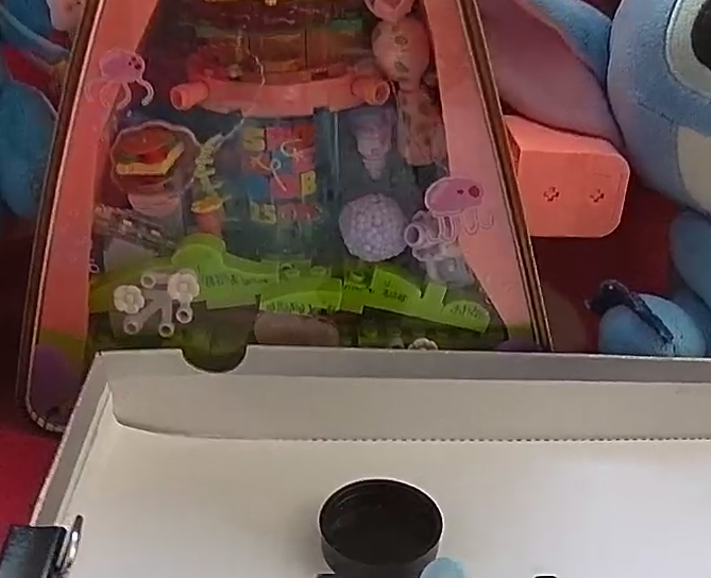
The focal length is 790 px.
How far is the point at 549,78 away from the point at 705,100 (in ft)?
0.200

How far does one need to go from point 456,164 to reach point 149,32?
0.309 feet

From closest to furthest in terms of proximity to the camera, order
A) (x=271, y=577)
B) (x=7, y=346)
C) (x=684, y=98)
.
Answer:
1. (x=271, y=577)
2. (x=684, y=98)
3. (x=7, y=346)

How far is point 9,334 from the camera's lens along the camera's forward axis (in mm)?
255

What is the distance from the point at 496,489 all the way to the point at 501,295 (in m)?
0.060

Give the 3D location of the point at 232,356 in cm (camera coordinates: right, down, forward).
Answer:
(-3.9, 2.0, 24.5)

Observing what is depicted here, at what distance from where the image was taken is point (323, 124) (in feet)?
0.754

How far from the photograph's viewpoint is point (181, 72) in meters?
0.222

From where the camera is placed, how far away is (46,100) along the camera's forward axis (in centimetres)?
22.8

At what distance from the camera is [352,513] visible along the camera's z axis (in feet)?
0.700

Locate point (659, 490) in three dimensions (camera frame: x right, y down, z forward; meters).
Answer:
(0.097, 0.063, 0.236)

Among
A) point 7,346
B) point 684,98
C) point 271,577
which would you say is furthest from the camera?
point 7,346

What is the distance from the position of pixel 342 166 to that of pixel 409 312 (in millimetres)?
51

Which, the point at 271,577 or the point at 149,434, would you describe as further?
the point at 149,434

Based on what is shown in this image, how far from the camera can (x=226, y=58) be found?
0.726ft

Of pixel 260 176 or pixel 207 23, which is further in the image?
pixel 260 176

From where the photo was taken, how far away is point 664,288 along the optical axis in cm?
26.9

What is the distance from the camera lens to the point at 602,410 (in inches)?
9.84

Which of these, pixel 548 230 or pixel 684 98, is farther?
pixel 548 230

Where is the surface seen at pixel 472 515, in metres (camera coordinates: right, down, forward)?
(0.034, 0.066, 0.225)

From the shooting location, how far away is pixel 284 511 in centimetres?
22.4

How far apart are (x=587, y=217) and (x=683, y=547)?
0.115 m
